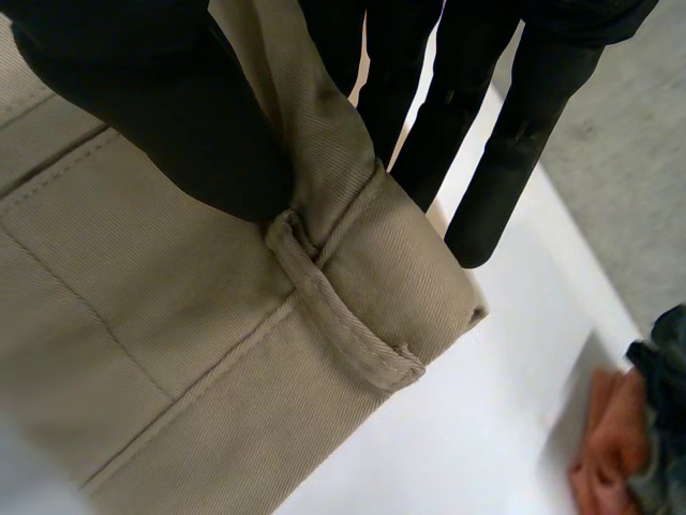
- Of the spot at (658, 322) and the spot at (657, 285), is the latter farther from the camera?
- yes
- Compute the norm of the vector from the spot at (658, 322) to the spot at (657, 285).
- Approximately 0.267 meters.
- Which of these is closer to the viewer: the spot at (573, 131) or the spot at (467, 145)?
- The spot at (467, 145).
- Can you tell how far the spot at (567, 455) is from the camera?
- Roughly 0.321 meters.
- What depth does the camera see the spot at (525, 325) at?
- Its depth is about 0.365 meters.
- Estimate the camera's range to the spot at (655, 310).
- 0.588 meters.
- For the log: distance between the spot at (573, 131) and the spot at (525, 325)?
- Roughly 0.369 meters.
